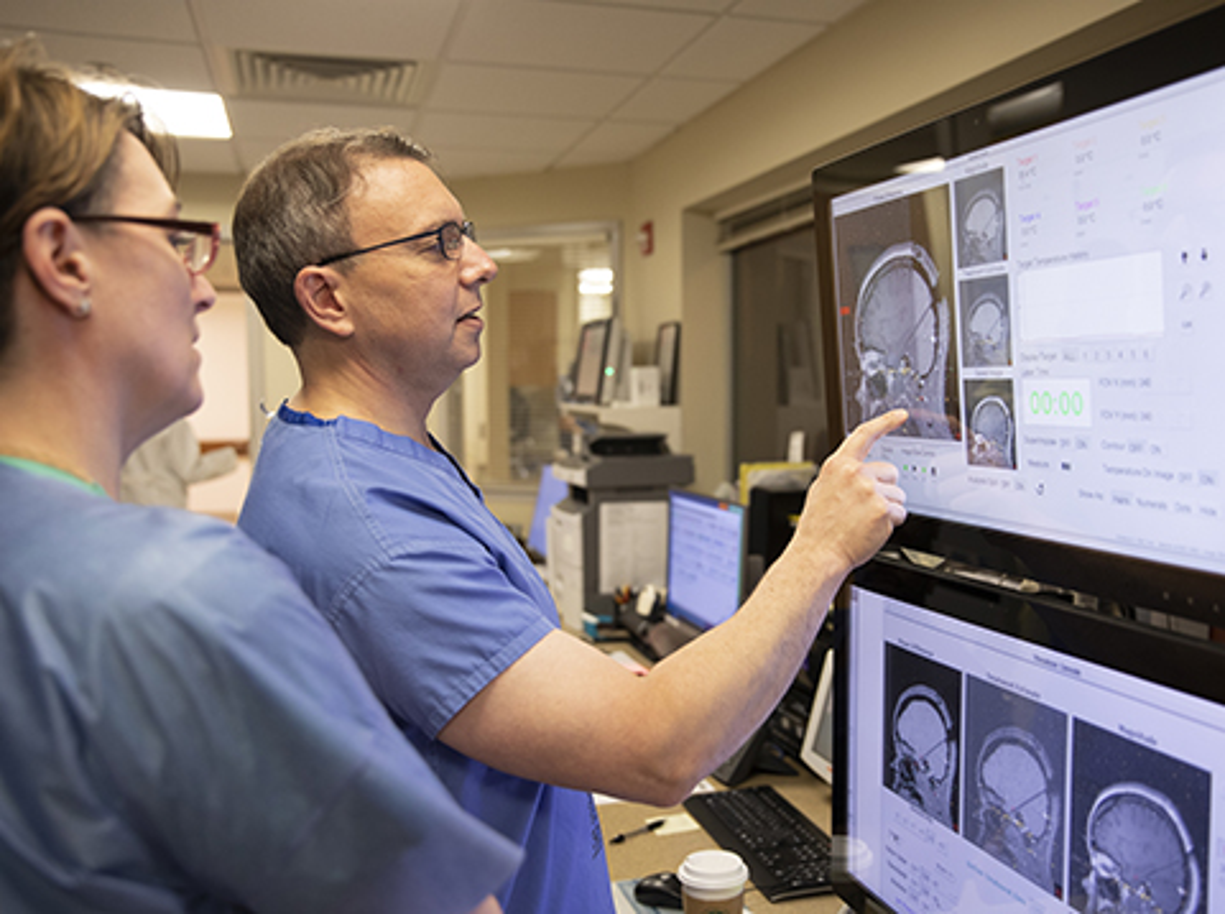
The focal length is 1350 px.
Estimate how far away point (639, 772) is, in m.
1.239
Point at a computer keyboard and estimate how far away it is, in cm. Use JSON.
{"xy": [766, 838], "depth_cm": 189.1}
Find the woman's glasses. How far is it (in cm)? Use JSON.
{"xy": [182, 238], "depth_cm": 108.7}
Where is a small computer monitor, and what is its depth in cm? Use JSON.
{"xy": [705, 557], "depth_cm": 269.3}
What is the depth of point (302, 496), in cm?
132.6
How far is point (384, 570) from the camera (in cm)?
126.2
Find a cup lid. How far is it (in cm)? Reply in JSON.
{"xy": [713, 869], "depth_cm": 156.1}
